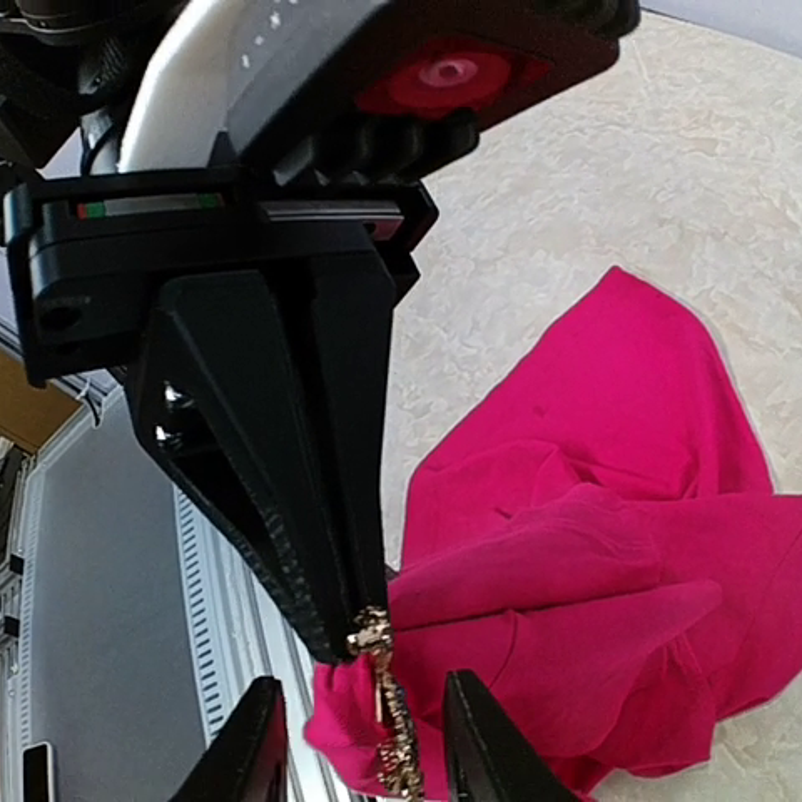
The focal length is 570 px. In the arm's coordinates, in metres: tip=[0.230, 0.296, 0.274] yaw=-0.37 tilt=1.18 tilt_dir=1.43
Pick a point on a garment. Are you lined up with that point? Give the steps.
Garment: pixel (609, 560)
Spot straight below the gripper: (382, 701)
Offset right in the image ≈ 0.044 m
Offset up in the image ≈ 0.042 m
Image right, in the arm's axes = (cos(yaw), sin(yaw)) = (cos(-0.37), sin(-0.37)) = (0.932, -0.362)
Image up, in the arm's axes = (-sin(yaw), cos(yaw)) = (0.362, 0.932)
Move = offset right × image right + offset up × image up = 0.044 × (0.932, -0.362) + 0.042 × (0.362, 0.932) = (0.056, 0.023) m
Goal = tip + move = (0.230, 0.296) + (0.056, 0.023) = (0.286, 0.319) m
Distance to move = √(0.056² + 0.023²) = 0.061 m
Lined up (within 0.02 m)? 0.061 ≥ 0.02, so no
